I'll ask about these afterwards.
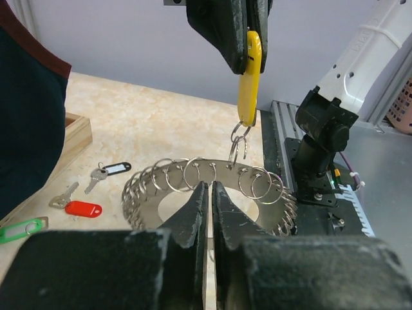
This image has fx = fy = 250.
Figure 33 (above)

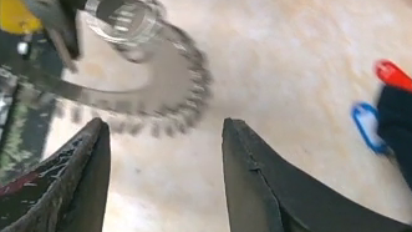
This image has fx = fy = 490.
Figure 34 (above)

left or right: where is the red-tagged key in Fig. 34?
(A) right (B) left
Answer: (A)
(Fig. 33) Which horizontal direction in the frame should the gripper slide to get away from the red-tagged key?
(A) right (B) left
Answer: (A)
